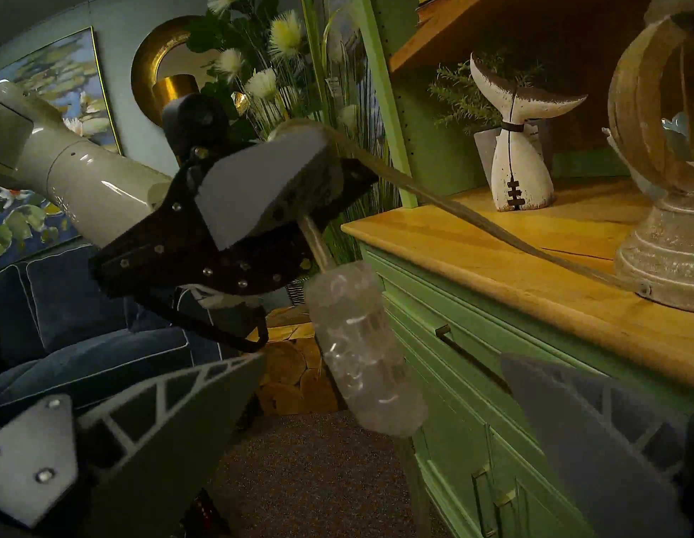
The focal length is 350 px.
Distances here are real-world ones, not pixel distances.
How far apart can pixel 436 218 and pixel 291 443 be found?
1.127 m

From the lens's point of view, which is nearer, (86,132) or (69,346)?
(69,346)

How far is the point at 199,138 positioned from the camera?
0.595ft

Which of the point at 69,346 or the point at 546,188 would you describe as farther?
the point at 69,346

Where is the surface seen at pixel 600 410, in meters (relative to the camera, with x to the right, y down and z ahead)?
(0.057, 0.032, 0.067)

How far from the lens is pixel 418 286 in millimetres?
520

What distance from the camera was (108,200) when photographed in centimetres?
30.6

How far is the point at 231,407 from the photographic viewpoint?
8.8 centimetres

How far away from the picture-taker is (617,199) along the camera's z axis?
39.5 cm

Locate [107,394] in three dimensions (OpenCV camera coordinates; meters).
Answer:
(-0.956, 0.495, 1.301)

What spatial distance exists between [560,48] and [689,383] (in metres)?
0.634

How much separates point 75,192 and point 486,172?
1.962 ft

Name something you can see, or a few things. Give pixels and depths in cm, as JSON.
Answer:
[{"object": "block", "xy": [367, 353], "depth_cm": 11.5}]

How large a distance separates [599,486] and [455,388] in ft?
1.530

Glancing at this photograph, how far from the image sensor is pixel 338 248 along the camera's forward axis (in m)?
1.225

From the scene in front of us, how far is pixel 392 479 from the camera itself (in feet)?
3.333

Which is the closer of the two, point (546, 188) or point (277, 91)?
point (546, 188)

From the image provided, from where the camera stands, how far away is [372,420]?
4.66 inches
